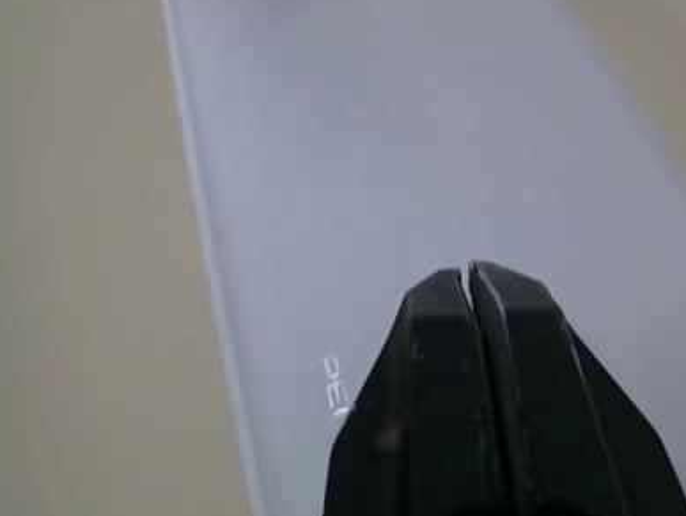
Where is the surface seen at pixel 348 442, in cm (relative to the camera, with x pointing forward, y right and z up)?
(6.7, 0.1, -1.7)

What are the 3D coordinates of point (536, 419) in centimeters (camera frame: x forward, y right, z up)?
(6.4, 1.8, -1.5)

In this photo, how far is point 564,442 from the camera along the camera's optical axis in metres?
0.06

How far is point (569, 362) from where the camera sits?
0.07 meters

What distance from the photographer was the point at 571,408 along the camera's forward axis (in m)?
0.07

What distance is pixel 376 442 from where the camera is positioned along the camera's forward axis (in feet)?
0.21

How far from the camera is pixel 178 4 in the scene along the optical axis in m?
0.21

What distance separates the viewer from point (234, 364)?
5.36 inches

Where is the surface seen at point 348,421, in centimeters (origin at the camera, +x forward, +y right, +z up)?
(6.9, 0.1, -1.6)

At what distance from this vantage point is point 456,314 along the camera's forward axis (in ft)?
0.25

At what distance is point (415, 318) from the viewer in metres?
0.08

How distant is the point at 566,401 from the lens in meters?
0.07
